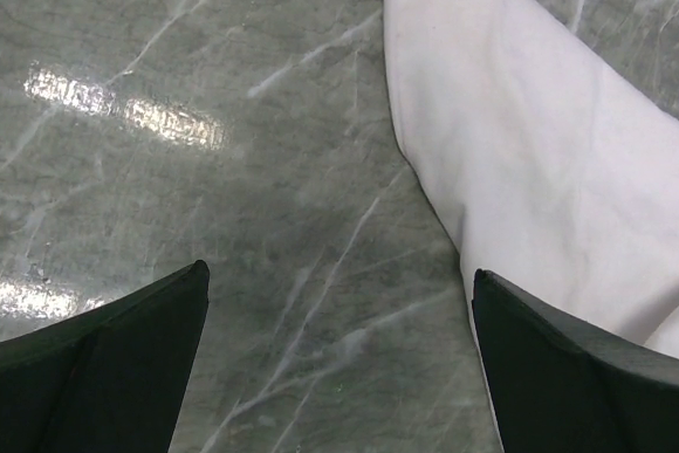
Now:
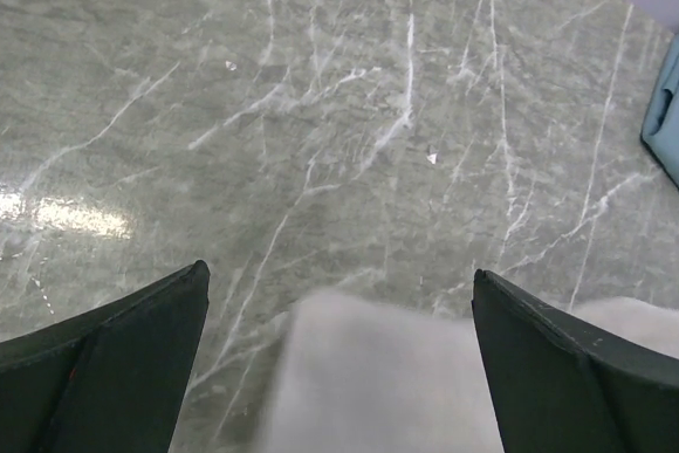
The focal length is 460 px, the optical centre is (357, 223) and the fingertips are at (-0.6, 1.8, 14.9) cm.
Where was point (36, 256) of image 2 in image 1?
[39, 238]
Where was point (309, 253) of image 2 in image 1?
[402, 253]
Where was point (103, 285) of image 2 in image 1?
[124, 280]
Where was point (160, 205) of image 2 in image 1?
[205, 176]
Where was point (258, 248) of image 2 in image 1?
[333, 243]
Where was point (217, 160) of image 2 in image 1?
[287, 115]
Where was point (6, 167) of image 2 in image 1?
out of view
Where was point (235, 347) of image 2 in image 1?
[292, 370]
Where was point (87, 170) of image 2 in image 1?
[107, 121]
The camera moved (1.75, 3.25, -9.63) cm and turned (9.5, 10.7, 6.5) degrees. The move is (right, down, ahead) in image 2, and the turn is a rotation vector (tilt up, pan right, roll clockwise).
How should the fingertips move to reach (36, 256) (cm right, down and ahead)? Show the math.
Same point in image 1: (39, 238)
Lens distortion: small
With the camera's turn undone = (39, 238) rotated by (-9.5, -10.7, -6.5) degrees = (-112, 374)
Disparity in x = -112 − 36 = -148 px
Pixels from centre = -112 − 357 = -469 px
Depth = (focal length × move right − pixels from centre × move ahead) ÷ disparity = (460 × 1.75 − (-469) × (-9.63)) ÷ (-148) = (805 − 4516.47) ÷ (-148) = -3711.47 ÷ (-148) = 25.1 cm
Right of the camera ≈ -17.8 cm
Down from the camera ≈ 1.9 cm
From the fingertips = (right, down, depth) − fingertips = (-17.8, 1.9, 25.1) − (-0.6, 1.8, 14.9) = (-17.2, 0.1, 10.2) cm
If I closed now, would that point be between the fingertips? no
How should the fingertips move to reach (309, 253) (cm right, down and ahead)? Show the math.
Same point in image 1: (402, 253)
Lens distortion: small
With the camera's turn undone = (402, 253) rotated by (-9.5, -10.7, -6.5) degrees = (323, 331)
Disparity in y = 331 − 253 = 78 px
Pixels from centre = 331 − 223 = 108 px
Depth = (focal length × move down − pixels from centre × move ahead) ÷ disparity = (460 × 3.25 − 108 × (-9.63)) ÷ 78 = (1495 − (-1040.04)) ÷ 78 = 2535.04 ÷ 78 = 32.5 cm
Right of the camera = (x − centre x) × depth ÷ focal length = (309 − 357) × 32.5 ÷ 460 = -3.4 cm
Down from the camera = (y − centre y) × depth ÷ focal length = (253 − 223) × 32.5 ÷ 460 = 2.1 cm
From the fingertips = (right, down, depth) − fingertips = (-3.4, 2.1, 32.5) − (-0.6, 1.8, 14.9) = (-2.8, 0.3, 17.6) cm
If I closed now, would that point be between the fingertips? no
